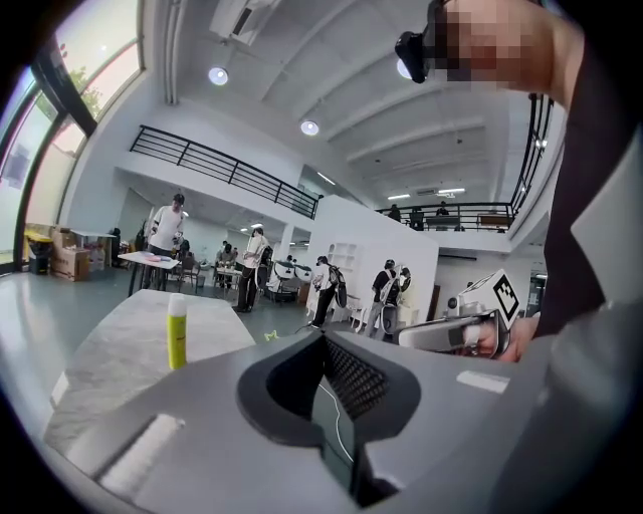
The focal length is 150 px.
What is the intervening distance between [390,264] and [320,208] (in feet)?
11.78

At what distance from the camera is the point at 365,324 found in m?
3.04

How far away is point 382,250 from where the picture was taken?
10.826ft

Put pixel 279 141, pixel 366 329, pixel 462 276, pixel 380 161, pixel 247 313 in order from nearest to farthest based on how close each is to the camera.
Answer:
pixel 366 329 → pixel 247 313 → pixel 462 276 → pixel 279 141 → pixel 380 161

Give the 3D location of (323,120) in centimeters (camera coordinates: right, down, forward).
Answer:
(6.9, -491.8, 439.0)

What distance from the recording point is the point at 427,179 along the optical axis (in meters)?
5.79

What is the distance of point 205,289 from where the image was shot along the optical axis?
3174 mm

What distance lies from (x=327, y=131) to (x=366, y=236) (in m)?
4.56

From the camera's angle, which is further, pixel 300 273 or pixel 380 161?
pixel 380 161

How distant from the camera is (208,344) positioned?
480mm

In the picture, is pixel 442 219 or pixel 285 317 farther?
pixel 442 219

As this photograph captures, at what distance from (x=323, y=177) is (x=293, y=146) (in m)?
1.96

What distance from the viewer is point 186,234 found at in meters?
5.66

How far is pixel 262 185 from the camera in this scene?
13.818 ft

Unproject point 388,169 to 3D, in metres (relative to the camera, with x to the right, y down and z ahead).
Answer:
(3.068, -4.024, 6.043)

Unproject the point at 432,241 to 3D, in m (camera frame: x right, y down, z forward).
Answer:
(2.183, -0.305, 2.582)

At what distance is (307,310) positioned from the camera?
362.7 centimetres

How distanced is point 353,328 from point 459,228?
4279mm

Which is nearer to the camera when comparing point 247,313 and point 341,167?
point 247,313

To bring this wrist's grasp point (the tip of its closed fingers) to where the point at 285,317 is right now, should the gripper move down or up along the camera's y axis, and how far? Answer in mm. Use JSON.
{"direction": "down", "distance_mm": 1189}

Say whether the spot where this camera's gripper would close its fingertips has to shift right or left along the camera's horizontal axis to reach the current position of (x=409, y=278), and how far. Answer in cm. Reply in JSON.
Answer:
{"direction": "right", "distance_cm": 173.0}

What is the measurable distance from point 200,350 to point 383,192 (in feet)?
30.62

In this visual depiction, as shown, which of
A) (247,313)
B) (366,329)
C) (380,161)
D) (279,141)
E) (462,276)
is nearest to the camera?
(366,329)

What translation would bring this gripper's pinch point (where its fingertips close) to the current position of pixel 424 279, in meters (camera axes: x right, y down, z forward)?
(1.963, 0.380, 2.448)

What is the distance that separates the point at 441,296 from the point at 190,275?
668.3cm

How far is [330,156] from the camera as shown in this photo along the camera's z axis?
573.9 centimetres

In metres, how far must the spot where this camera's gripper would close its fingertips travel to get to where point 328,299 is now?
2.81
